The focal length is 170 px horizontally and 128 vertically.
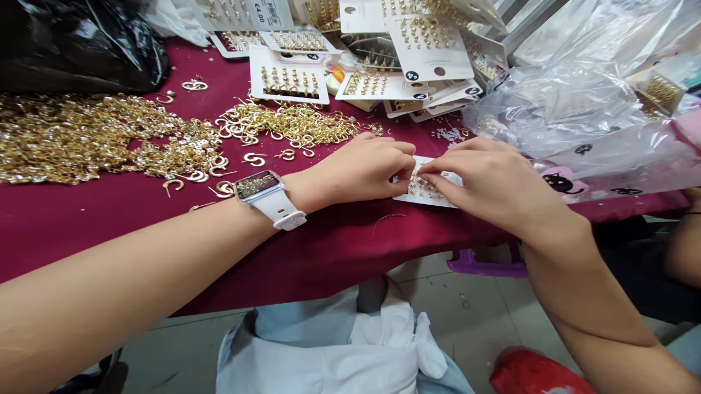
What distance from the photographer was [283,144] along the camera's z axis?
0.591 ft

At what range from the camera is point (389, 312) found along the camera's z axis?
25.7 centimetres

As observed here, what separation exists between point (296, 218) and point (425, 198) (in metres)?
0.141

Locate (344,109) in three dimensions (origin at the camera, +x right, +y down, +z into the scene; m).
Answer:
(-0.014, -0.153, 0.226)

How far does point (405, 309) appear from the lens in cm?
26.9

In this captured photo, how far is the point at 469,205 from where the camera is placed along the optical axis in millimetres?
140

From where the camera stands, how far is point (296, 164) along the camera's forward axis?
0.577 ft

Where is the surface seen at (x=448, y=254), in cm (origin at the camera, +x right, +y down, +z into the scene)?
(56.0, 46.1, 103.0)

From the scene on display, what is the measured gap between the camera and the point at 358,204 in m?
0.174

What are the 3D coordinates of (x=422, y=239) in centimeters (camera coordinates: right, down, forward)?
(6.9, 5.9, 17.8)

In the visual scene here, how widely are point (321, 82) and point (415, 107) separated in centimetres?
12.4

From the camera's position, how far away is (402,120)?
0.804ft

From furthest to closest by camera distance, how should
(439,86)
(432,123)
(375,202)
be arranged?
(432,123)
(439,86)
(375,202)

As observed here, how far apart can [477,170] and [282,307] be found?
0.281 m

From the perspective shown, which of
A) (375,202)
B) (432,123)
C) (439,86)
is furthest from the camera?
(432,123)

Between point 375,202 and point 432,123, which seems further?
point 432,123

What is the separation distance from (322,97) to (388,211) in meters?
0.198

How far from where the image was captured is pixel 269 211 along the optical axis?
0.333 feet

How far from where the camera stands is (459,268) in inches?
37.50

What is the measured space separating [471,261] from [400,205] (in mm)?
960

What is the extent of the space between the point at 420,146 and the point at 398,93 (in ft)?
0.288
